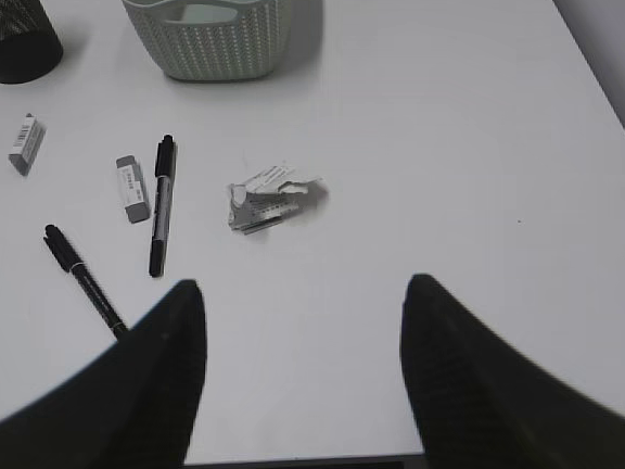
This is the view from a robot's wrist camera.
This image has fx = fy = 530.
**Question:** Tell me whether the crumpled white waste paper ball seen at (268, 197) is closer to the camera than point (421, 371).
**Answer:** No

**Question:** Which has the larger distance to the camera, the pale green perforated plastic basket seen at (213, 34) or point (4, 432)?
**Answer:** The pale green perforated plastic basket seen at (213, 34)

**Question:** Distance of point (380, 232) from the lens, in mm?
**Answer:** 400 millimeters

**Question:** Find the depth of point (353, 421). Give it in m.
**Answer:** 0.325 meters

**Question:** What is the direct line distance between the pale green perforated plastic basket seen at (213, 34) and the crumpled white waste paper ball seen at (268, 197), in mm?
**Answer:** 158 millimeters

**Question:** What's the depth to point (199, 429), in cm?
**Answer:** 32.8 centimeters

